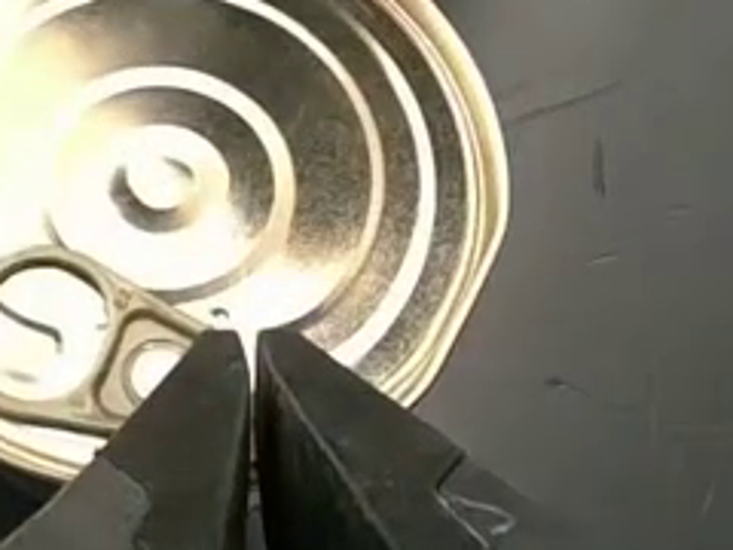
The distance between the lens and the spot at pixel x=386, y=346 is 11.5 centimeters.
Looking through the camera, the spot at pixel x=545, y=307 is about 16.8 centimeters away.
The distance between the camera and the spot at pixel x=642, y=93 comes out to 18.8 centimeters.
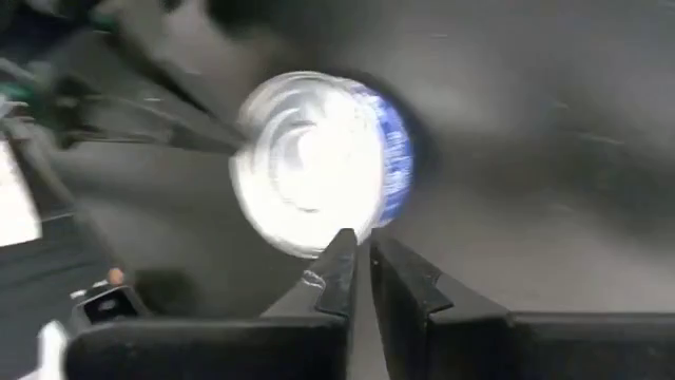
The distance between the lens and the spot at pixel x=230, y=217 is 24.6 centimeters.
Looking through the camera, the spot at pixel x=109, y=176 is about 32.8 centimeters away.
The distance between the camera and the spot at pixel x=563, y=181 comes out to 13.6 centimeters.
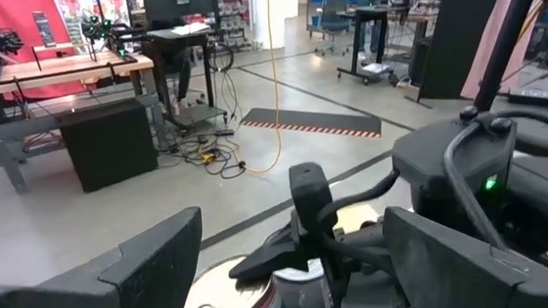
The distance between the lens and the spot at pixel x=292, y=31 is 658.5 centimeters.
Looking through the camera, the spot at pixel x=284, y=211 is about 219.9 centimeters away.
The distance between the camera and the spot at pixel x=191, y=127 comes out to 337.4 centimeters.
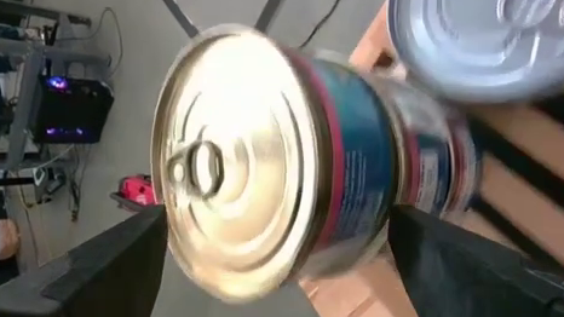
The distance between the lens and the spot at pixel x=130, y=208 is 175.5 centimeters.
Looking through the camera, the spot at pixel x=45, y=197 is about 375.1 centimeters away.
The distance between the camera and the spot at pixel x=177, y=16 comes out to 218.7 centimeters.
